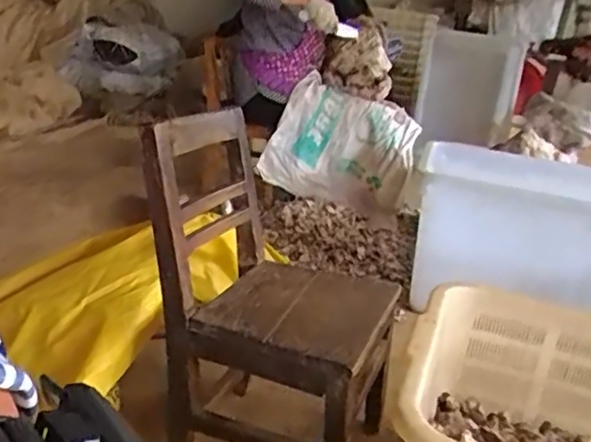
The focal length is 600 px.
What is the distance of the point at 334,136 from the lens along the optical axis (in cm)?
186.2

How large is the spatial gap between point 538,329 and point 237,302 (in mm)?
463

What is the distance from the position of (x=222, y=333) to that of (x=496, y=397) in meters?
0.466

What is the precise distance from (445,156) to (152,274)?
3.397 ft

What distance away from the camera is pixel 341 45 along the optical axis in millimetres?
1833

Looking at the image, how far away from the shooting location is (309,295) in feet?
3.097

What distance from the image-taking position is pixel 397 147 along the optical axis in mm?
1820

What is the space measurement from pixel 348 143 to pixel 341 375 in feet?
4.001

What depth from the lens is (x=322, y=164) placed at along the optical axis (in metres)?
1.861

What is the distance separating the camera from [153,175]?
77.0 centimetres

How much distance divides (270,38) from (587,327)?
1.257 m

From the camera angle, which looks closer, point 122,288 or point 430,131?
point 122,288

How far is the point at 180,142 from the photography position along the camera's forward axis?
2.686 ft

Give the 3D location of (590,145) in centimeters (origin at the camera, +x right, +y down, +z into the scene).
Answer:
(92.0, -23.6, 188.2)

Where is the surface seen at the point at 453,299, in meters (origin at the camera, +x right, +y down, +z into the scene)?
(0.254, 0.126, 0.972)

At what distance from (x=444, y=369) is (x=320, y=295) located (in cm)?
23.9

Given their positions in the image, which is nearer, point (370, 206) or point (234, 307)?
point (234, 307)

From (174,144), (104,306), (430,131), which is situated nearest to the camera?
(174,144)

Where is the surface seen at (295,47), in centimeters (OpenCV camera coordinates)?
(0.1, -52.7, 183.6)

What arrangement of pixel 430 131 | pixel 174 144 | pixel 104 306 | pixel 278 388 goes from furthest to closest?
pixel 430 131, pixel 278 388, pixel 104 306, pixel 174 144

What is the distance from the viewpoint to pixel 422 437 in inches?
23.58

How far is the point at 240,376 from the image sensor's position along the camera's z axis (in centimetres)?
108.4
